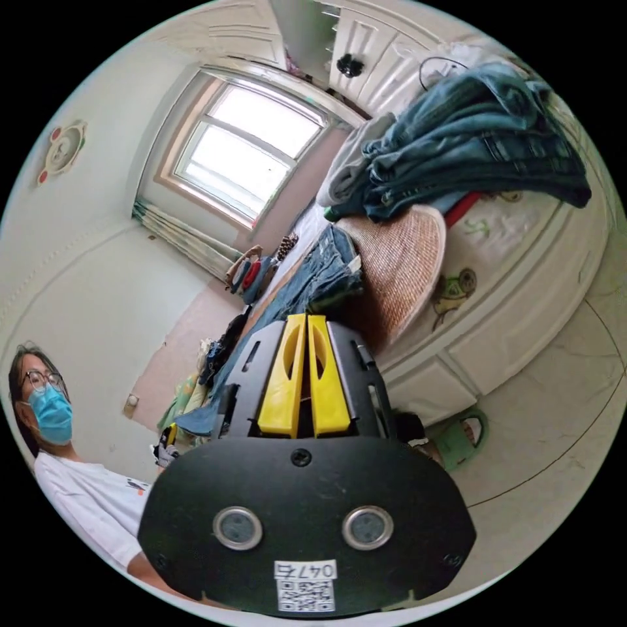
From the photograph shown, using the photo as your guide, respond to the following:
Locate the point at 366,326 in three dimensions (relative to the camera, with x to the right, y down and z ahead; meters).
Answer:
(0.087, 0.010, 0.317)

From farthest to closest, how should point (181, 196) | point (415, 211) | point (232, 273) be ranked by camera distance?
point (181, 196)
point (232, 273)
point (415, 211)

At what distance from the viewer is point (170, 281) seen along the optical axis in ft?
8.62

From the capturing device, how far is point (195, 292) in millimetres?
2912

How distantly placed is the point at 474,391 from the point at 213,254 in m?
3.92

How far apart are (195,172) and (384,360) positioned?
15.128 ft

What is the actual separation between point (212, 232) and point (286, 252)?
7.759 ft

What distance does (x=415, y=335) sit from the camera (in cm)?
24.8

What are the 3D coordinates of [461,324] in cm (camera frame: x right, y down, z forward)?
(21.3, 0.6, 22.1)

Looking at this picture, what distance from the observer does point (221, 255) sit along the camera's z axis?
10.090ft

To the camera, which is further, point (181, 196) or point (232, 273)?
point (181, 196)

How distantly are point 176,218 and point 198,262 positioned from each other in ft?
3.49

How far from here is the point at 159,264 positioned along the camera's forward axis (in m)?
2.57

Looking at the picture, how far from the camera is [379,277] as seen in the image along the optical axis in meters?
0.35

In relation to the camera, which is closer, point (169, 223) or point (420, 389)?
point (420, 389)

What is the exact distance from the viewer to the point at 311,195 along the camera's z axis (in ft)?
8.78

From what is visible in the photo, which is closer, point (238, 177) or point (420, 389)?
point (420, 389)

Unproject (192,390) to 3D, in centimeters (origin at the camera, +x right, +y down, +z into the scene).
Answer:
(-139.2, 78.1, 171.8)

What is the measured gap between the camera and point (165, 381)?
1.89m

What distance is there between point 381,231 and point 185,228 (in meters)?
3.90

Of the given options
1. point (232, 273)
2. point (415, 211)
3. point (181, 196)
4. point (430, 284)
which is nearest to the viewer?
point (430, 284)

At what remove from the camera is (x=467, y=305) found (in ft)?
0.67

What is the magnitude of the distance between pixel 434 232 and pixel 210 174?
4323 millimetres
